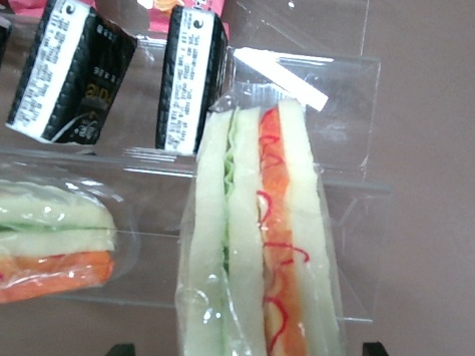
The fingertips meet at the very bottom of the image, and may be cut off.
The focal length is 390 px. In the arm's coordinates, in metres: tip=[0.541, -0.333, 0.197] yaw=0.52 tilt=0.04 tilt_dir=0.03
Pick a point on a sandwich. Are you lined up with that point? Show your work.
Sandwich: at (258, 304)
Spot straight below the gripper: (252, 346)
Gap right in the image ≈ 0.003 m
Gap up in the image ≈ 0.027 m
Image right, in the arm's axes = (cos(yaw), sin(yaw)) = (cos(0.52), sin(0.52)) = (0.868, 0.497)
Image up, in the arm's axes = (-sin(yaw), cos(yaw)) = (-0.497, 0.868)
Move = gap right × image right + gap up × image up = 0.003 × (0.868, 0.497) + 0.027 × (-0.497, 0.868) = (-0.011, 0.025) m
Target = tip + move = (0.541, -0.333) + (-0.011, 0.025) = (0.530, -0.308) m
Length of the move = √((-0.011)² + 0.025²) = 0.027 m
Lined up (within 0.02 m)? 0.027 ≥ 0.02, so no
